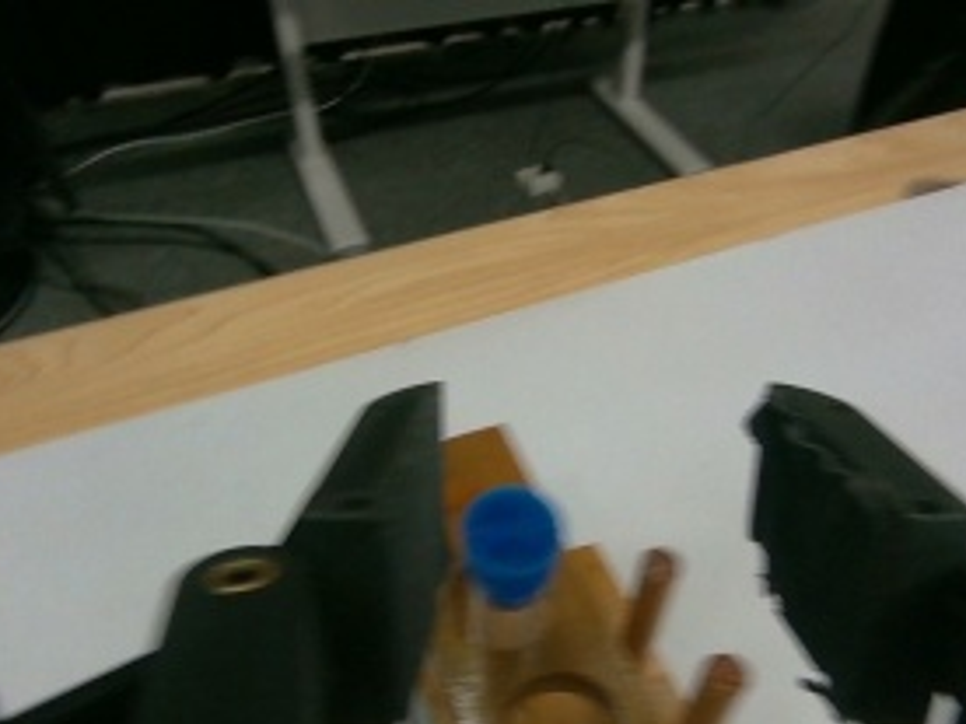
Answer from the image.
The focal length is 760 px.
Operator: how wide would u say the blue cap is
Robot: ~1.5 cm
Operator: Say the depth of the blue cap.
Robot: ~12.4 cm
